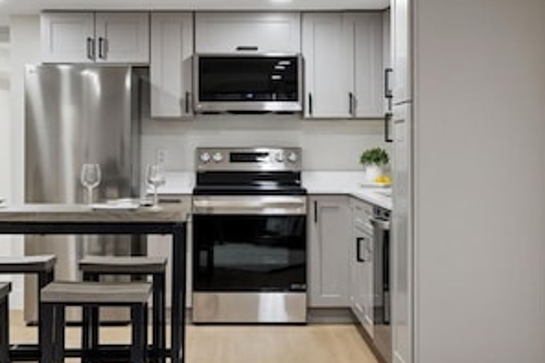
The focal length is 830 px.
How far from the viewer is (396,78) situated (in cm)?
429

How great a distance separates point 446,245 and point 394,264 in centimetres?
38

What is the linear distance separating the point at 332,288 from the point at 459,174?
2.26 m

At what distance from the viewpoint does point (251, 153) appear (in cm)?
654

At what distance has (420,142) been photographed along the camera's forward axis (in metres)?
3.98

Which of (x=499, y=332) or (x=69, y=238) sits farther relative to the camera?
(x=69, y=238)

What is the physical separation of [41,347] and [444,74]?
2218 millimetres

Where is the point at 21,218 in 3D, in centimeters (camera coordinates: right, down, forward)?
(-108, 16, 350)

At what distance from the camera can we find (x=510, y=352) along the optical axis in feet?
13.3

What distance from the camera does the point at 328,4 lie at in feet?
19.5

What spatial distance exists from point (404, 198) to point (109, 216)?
149 centimetres

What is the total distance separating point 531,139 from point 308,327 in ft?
8.32

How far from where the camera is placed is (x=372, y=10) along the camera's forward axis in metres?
6.25

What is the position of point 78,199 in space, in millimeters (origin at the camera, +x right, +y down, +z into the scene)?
(-1385, 131, 5839)

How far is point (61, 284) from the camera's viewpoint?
3.44 meters

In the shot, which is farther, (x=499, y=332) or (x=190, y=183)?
(x=190, y=183)

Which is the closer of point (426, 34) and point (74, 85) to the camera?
point (426, 34)

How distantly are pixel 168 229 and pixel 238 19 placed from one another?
2949 millimetres

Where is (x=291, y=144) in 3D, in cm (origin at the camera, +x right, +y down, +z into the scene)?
(15, -29, 665)

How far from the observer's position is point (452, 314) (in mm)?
4010

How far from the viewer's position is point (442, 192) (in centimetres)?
400
